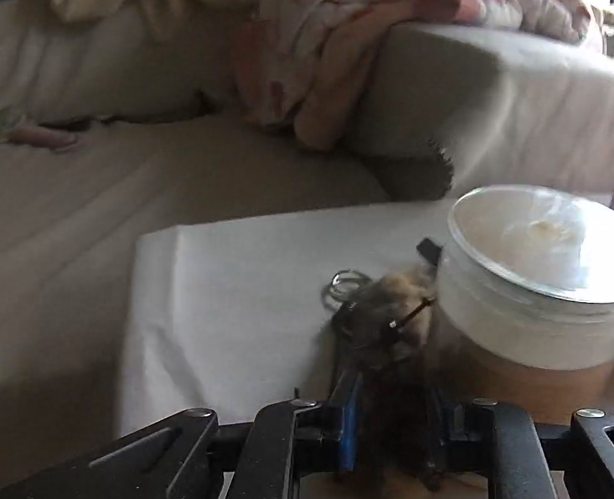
Q: Quick one: depth of pixel (297, 137), in centimetres? A rough figure will do. Leave out the unit.
A: 71
Q: Find the distance between pixel (573, 230) and the camera. (Unit: centimetres) A rough figure will do. Leave out the unit.
A: 14
Q: Depth comparison between pixel (146, 410) and pixel (115, 108): which is farther?
A: pixel (115, 108)
